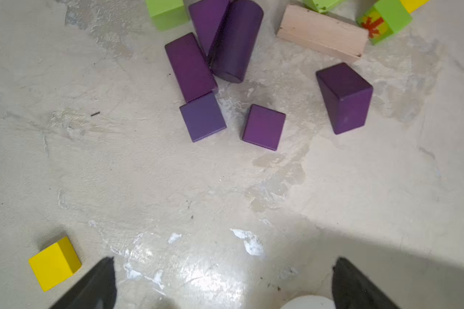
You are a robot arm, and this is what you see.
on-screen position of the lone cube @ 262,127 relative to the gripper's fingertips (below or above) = above
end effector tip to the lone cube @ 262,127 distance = 11.8 cm
